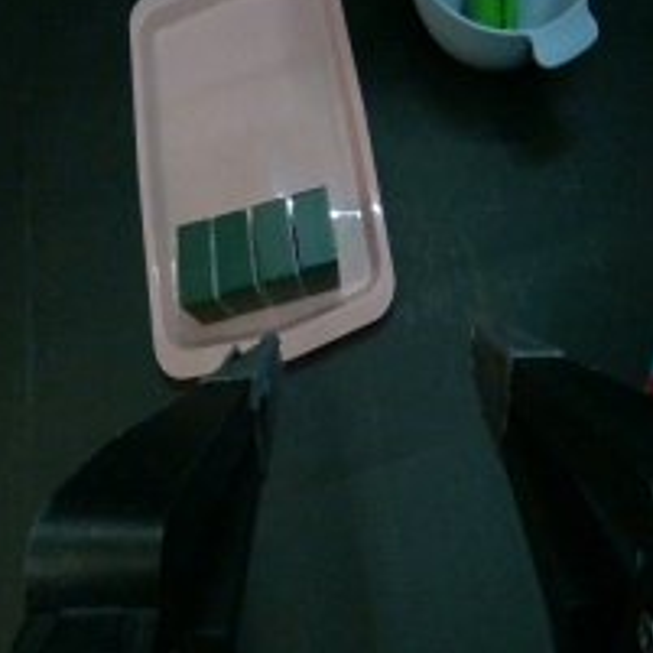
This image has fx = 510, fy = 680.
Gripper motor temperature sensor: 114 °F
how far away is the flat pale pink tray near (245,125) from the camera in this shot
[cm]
33
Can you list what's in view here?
There is a pink tray with a row of green blocks, a pale bowl with something bright green in it, a dark surface and the gripper's two black jaws.
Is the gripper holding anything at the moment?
No, nothing
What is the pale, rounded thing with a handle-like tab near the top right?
It looks like a bowl with a tab on its rim.
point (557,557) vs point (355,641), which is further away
point (355,641)
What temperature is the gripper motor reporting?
The gripper motor is reporting 114 °F.
